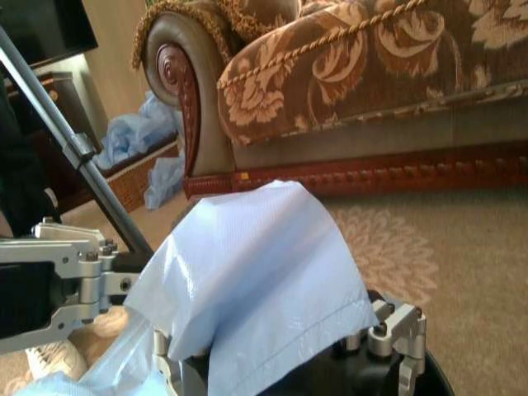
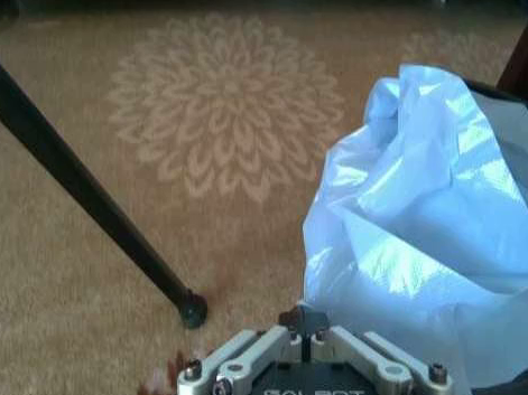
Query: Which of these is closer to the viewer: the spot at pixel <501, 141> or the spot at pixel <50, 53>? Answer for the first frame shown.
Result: The spot at pixel <501, 141>
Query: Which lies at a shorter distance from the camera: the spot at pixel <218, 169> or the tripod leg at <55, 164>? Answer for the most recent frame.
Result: The tripod leg at <55, 164>
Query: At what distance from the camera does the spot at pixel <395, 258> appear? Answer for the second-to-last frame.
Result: 70.1 cm
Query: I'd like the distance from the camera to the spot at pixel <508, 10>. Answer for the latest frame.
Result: 108.1 cm
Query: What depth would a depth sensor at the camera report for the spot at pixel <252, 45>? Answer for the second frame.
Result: 81.0 cm
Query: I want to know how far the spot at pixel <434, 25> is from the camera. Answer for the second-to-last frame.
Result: 55.2 cm
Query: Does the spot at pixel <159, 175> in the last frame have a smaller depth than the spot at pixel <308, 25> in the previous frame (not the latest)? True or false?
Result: True
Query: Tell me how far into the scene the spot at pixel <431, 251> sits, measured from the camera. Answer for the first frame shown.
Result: 68.2 cm
